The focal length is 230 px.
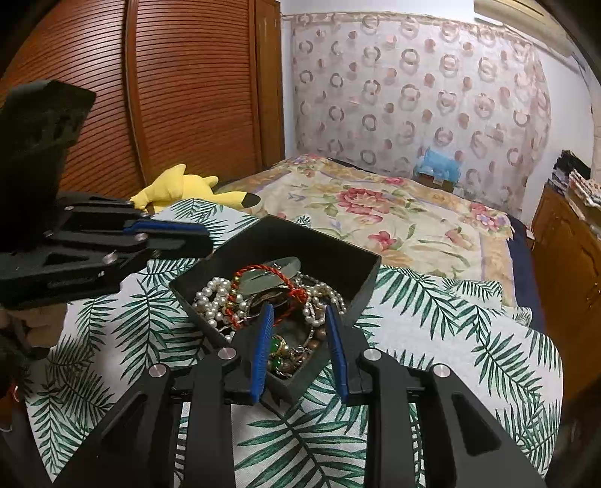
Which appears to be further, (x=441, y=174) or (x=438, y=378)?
(x=441, y=174)

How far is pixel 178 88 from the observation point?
711 millimetres

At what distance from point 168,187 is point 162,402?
711 millimetres

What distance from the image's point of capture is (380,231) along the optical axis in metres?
0.816

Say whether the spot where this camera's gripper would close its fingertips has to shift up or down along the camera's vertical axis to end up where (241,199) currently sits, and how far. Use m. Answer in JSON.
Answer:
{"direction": "up", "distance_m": 0.217}

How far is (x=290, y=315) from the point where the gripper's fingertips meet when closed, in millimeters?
81

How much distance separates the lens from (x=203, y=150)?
977mm

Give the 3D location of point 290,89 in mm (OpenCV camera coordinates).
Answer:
(-81, -1590, 1848)

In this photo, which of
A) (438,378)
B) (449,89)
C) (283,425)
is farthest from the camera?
(449,89)

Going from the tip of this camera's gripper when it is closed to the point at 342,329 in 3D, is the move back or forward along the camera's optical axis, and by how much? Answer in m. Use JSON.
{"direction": "back", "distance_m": 0.033}

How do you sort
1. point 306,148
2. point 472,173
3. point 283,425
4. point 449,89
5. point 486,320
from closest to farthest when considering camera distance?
point 283,425 < point 486,320 < point 449,89 < point 472,173 < point 306,148

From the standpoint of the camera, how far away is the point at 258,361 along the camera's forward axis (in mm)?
77

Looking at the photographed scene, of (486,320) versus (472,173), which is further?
(472,173)

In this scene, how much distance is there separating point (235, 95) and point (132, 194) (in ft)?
2.358

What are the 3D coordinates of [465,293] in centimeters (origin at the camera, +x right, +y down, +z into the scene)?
(40.6, 9.8, 45.4)

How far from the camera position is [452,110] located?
1.230m

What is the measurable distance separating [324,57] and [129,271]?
2.246m

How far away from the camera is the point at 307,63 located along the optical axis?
5.236ft

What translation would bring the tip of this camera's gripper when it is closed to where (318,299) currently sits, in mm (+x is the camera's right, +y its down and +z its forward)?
(15, 2, 60)

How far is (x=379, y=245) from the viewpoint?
0.740 meters

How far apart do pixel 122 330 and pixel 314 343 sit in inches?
8.27

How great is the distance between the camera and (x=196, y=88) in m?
0.783

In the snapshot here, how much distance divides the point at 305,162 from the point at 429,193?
746 millimetres

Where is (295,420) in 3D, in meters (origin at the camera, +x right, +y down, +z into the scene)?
(-0.003, 0.121, 0.136)

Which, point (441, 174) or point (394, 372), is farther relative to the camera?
point (441, 174)

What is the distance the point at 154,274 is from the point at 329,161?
51.94 inches

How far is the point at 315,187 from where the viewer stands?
1.137m
